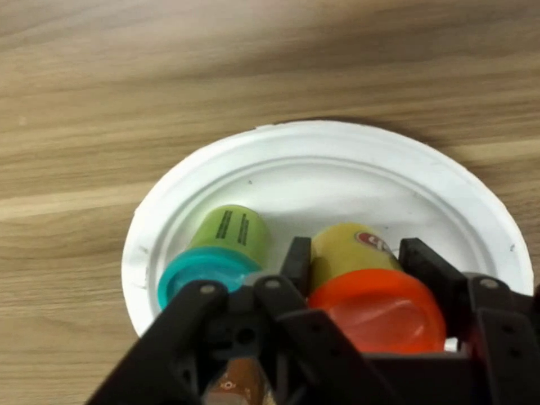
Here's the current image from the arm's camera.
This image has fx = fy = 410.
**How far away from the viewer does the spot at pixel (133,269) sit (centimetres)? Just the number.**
22.3

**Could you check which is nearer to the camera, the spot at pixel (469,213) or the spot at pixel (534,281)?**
spot at pixel (469,213)

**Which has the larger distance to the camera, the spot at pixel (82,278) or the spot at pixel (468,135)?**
spot at pixel (82,278)

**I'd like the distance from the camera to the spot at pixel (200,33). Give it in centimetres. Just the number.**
18.1

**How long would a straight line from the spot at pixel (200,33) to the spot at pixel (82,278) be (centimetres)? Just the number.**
16.7

